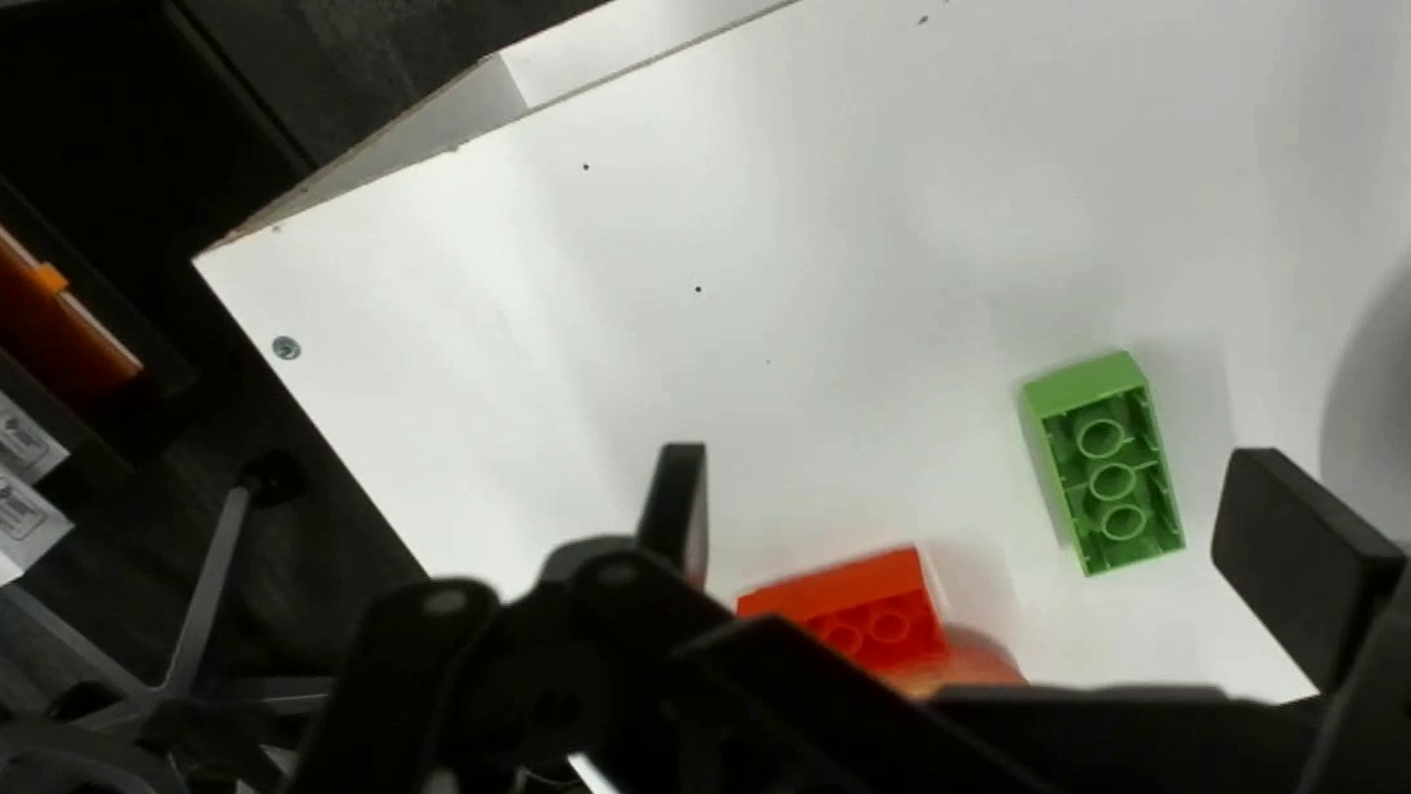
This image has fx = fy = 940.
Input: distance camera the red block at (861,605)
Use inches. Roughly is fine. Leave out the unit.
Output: 12
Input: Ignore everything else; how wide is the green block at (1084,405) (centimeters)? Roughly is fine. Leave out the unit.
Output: 4
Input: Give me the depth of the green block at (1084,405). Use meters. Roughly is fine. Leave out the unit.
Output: 0.26
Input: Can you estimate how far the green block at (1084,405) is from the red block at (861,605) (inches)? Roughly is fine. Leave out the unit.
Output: 4
